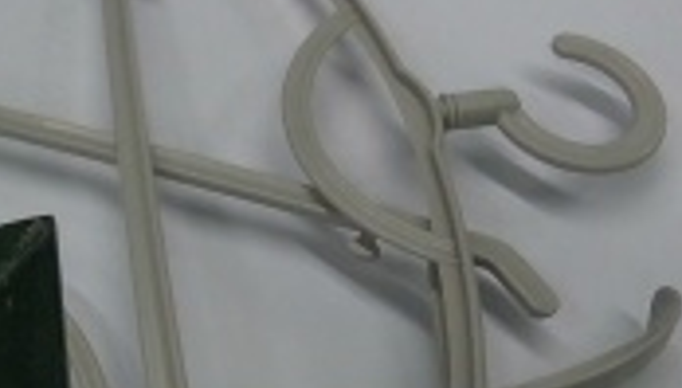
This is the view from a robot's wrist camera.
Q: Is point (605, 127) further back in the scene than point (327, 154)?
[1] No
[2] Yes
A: 2
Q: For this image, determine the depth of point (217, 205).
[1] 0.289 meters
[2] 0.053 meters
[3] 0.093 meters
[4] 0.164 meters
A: 1
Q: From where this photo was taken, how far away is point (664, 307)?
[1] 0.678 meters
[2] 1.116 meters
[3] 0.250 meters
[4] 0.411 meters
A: 3
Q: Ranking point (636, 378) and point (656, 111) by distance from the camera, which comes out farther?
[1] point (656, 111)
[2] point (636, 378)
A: 1
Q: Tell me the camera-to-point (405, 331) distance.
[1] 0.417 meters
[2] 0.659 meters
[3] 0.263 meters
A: 3
